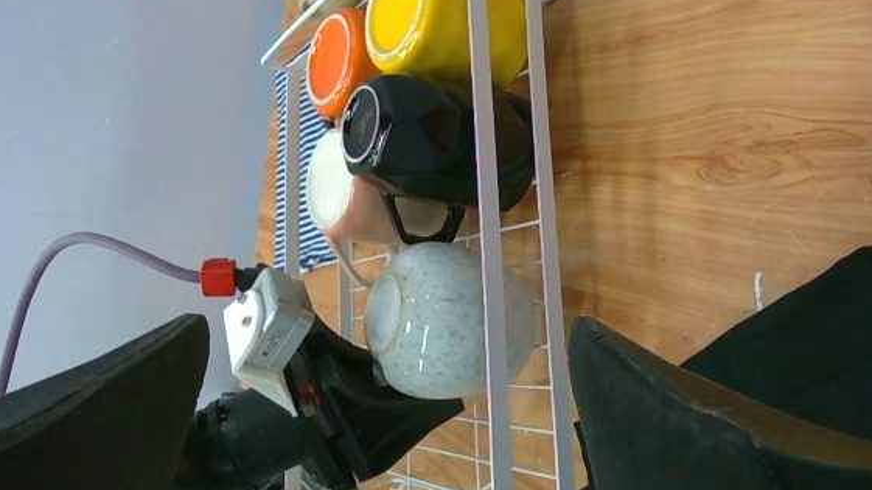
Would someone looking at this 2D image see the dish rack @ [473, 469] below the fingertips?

Yep.

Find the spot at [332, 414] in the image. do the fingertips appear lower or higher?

Higher.

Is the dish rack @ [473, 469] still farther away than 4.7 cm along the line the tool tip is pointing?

Yep.

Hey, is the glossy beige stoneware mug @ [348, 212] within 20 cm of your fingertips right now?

Nope.

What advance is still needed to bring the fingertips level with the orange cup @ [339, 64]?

~31.3 cm.

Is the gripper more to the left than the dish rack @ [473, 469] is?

Yep.

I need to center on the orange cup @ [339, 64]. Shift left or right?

Left.

